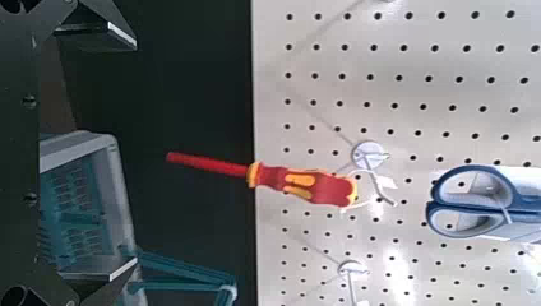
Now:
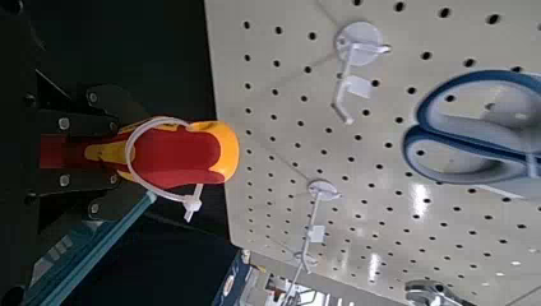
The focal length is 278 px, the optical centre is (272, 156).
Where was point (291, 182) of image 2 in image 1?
[323, 269]
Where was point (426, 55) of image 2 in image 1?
[413, 157]
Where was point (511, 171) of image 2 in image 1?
[497, 221]
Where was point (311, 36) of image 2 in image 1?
[335, 153]
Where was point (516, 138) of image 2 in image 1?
[492, 200]
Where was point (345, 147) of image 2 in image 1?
[366, 229]
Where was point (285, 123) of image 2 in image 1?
[316, 217]
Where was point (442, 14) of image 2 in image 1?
[416, 133]
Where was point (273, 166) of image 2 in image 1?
[306, 256]
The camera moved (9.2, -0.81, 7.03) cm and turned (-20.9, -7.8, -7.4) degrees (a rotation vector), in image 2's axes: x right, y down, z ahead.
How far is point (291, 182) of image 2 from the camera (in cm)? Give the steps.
Match in image 1: (323, 269)
Lens distortion: small
Without the rotation = (323, 269) rotated by (20.9, 7.8, 7.4) degrees = (350, 171)
Disparity in x = 350 - 291 = 59 px
Pixels from centre = 350 - 272 = 78 px
Depth = (focal length × move right - pixels from centre × move ahead) / disparity = (278 × 9.2 - 78 × 7.03) / 59 = (2557.6 - 548.34) / 59 = 2009.26 / 59 = 34.1 cm
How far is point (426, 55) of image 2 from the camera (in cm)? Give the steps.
Match in image 1: (413, 157)
Lens distortion: small
Without the rotation = (413, 157) rotated by (20.9, 7.8, 7.4) degrees = (481, 71)
Disparity in x = 481 - 426 = 55 px
Pixels from centre = 481 - 272 = 209 px
Depth = (focal length × move right - pixels from centre × move ahead) / disparity = (278 × 9.2 - 209 × 7.03) / 55 = (2557.6 - 1469.27) / 55 = 1088.33 / 55 = 19.8 cm
